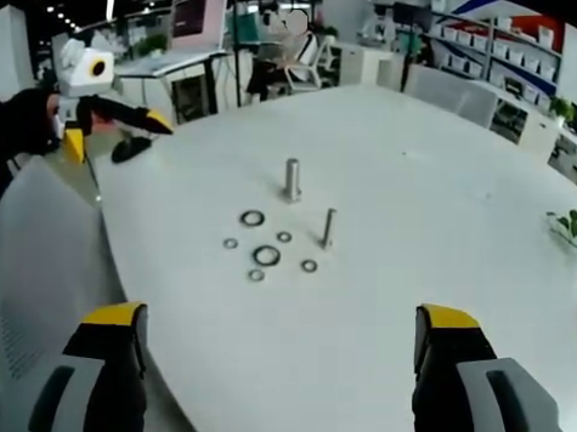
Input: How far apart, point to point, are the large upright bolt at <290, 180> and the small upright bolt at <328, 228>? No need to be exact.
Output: ~10 centimetres
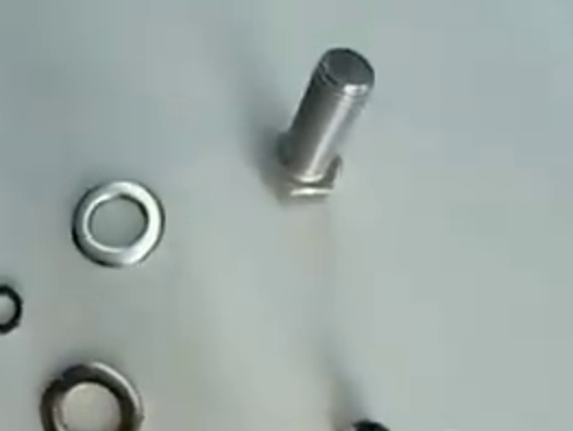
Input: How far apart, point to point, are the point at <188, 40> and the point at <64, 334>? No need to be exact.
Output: ~15 centimetres
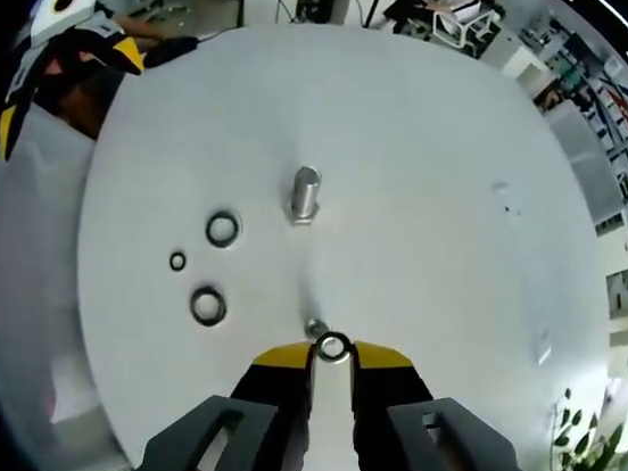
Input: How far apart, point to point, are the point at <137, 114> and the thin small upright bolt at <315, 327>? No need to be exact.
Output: ~37 centimetres
